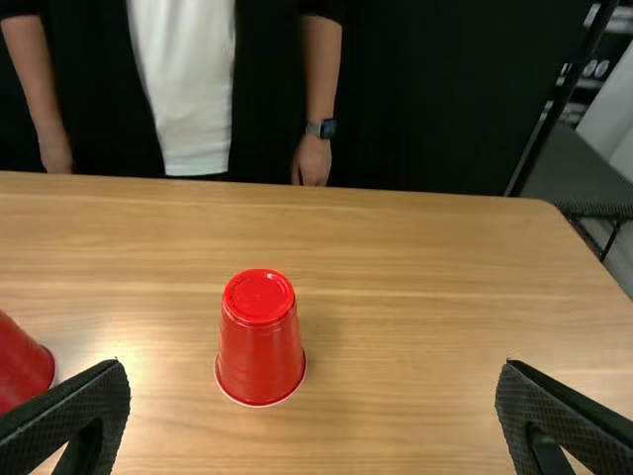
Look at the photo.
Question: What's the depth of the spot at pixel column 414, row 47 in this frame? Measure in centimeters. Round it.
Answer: Roughly 75cm.

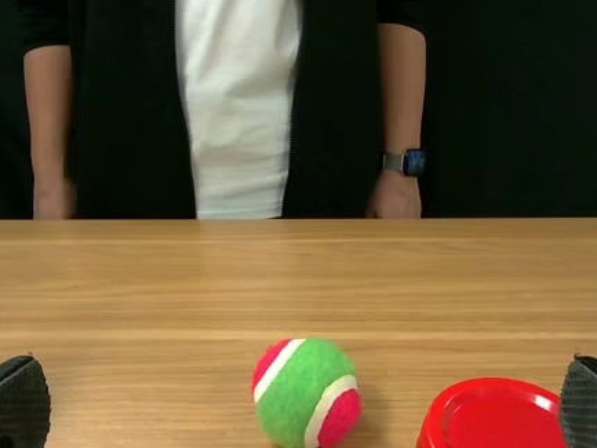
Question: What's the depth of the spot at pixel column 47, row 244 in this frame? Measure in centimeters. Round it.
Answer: Roughly 61cm.

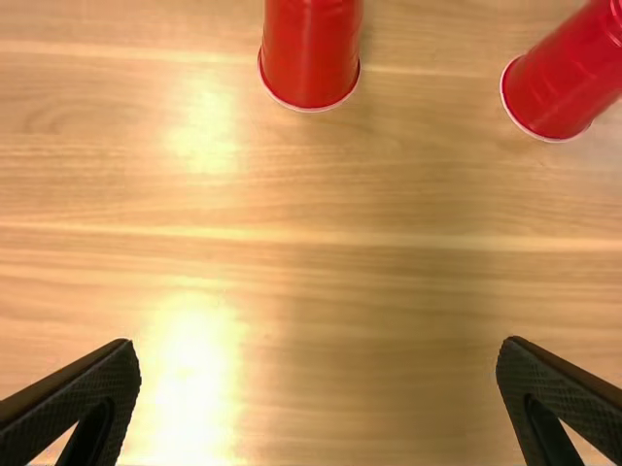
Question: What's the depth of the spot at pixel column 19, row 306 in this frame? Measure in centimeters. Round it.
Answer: Roughly 29cm.

